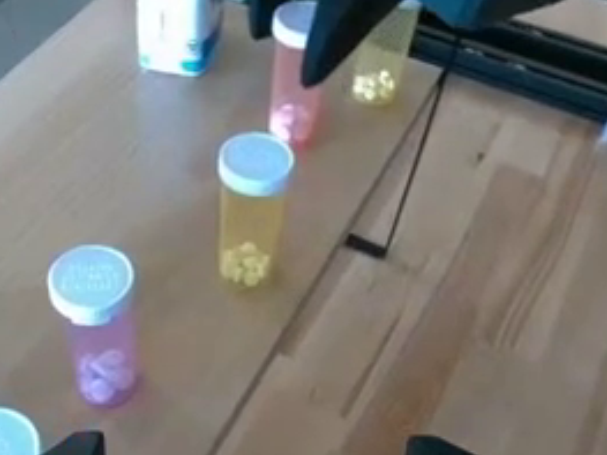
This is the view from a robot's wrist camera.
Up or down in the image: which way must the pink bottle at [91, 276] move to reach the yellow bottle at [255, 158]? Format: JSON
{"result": "up"}
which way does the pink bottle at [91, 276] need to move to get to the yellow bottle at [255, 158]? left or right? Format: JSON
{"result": "right"}
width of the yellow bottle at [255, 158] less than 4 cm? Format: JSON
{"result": true}
